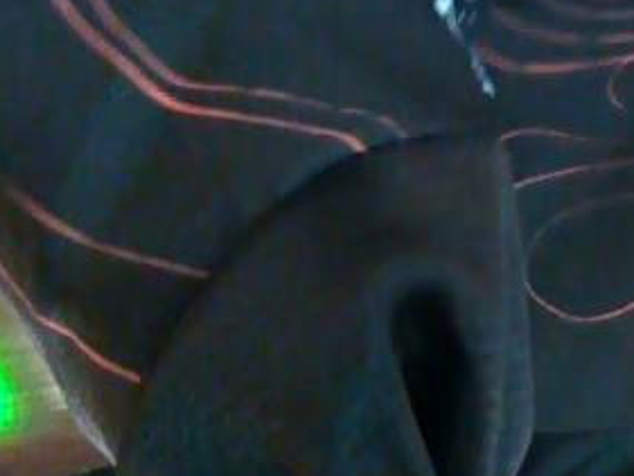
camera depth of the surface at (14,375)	21.2 centimeters
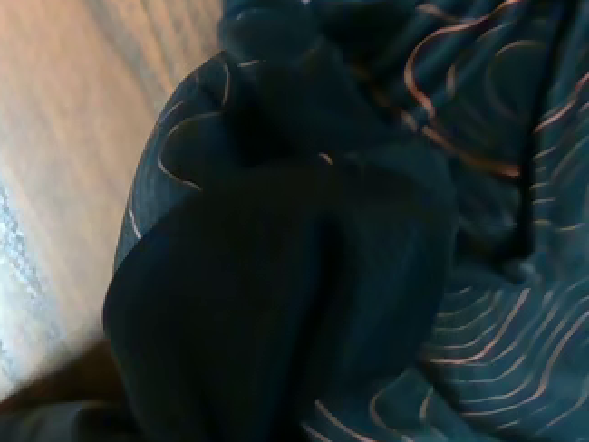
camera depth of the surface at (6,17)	17.8 centimeters
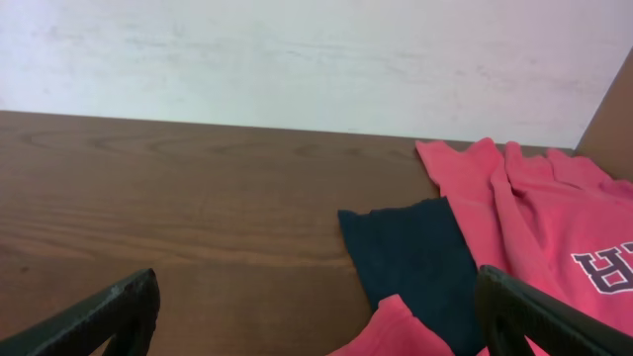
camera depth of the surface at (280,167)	48.4 centimeters
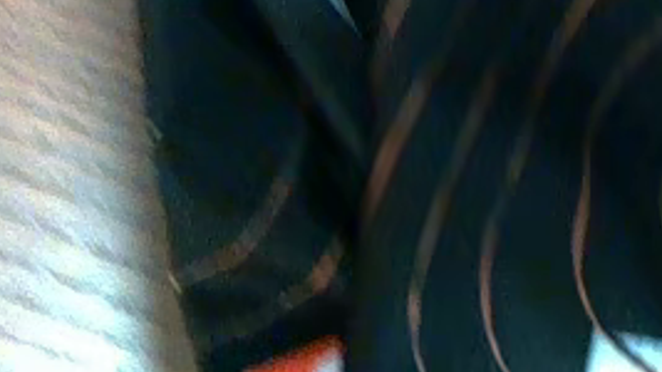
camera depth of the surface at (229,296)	11.6 centimeters
